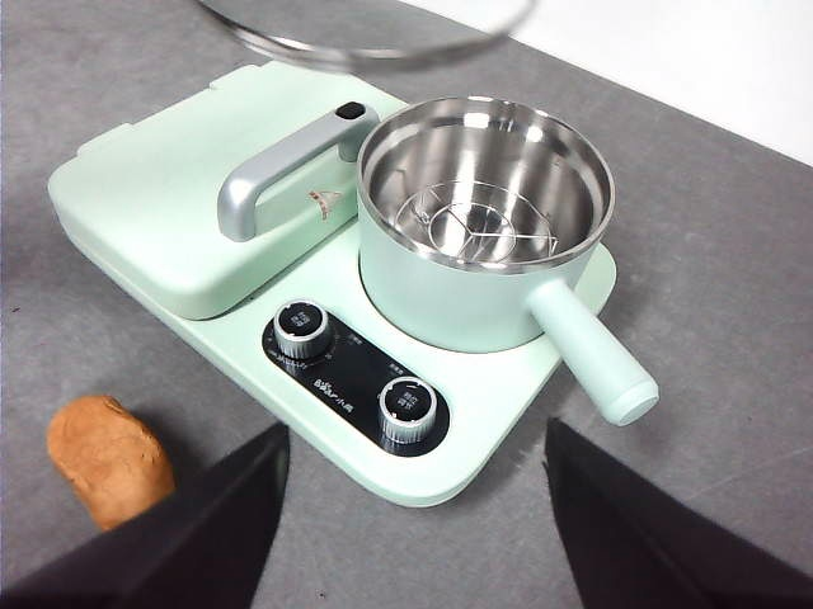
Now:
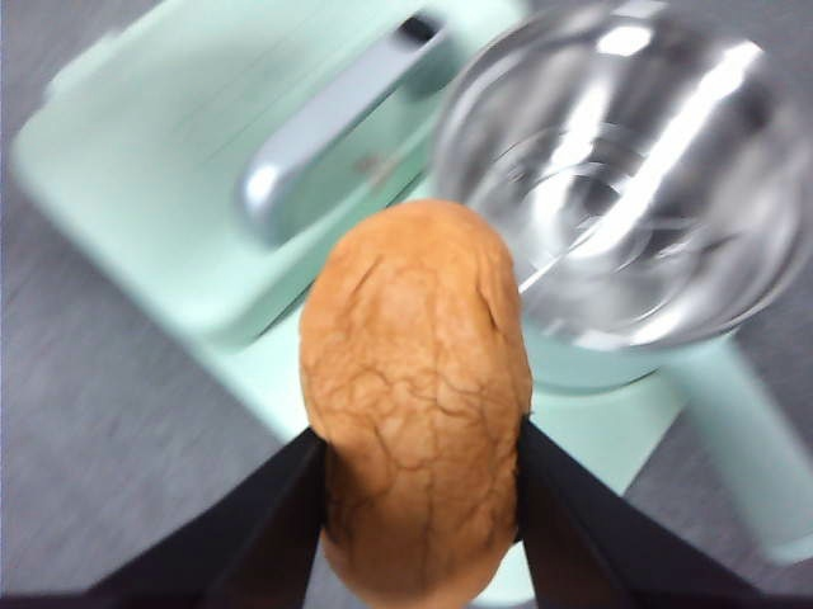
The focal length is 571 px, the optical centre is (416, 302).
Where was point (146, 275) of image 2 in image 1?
[147, 256]
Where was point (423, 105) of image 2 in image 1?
[362, 162]
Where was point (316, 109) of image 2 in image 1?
[286, 144]
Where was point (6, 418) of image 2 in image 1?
out of view
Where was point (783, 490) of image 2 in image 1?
[605, 368]
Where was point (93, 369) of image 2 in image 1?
[78, 361]
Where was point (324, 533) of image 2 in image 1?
on the gripper
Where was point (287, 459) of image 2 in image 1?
on the gripper
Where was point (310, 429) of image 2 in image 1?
on the gripper
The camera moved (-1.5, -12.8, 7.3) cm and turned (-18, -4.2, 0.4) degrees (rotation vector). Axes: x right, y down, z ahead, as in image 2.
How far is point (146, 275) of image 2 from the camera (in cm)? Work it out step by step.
In image 1: (147, 256)
Lens distortion: small
With the camera's turn undone = (147, 256) rotated by (18, 4.2, -0.4) degrees = (177, 71)
Shift in y = 71 - 275 = -204 px
Pixels from centre = 71 - 302 = -231 px
Depth = (focal length * move down - pixels from centre * move ahead) / shift = (571 * (-12.8) - (-231) * 7.3) / (-204) = (-7308.8 - (-1686.3)) / (-204) = -5622.5 / (-204) = 27.6 cm
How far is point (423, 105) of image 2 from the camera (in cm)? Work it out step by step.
In image 1: (362, 162)
Lens distortion: small
With the camera's turn undone = (362, 162) rotated by (18, 4.2, -0.4) degrees = (398, -50)
Shift in y = -50 - 105 = -155 px
Pixels from centre = -50 - 302 = -352 px
Depth = (focal length * move down - pixels from centre * move ahead) / shift = (571 * (-12.8) - (-352) * 7.3) / (-155) = (-7308.8 - (-2569.6)) / (-155) = -4739.2 / (-155) = 30.6 cm
